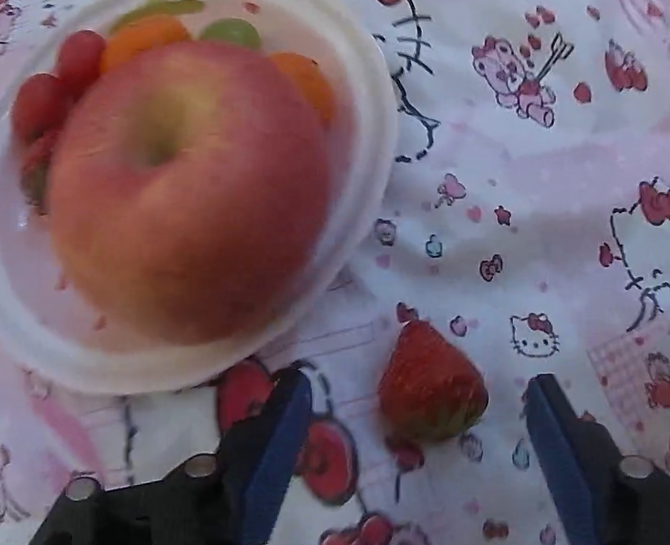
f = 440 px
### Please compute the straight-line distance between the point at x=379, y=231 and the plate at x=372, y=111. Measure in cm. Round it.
5

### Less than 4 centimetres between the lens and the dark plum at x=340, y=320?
No dark plum visible.

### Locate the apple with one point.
x=186, y=188

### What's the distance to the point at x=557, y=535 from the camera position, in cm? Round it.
11

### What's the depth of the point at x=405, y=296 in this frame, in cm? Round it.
15

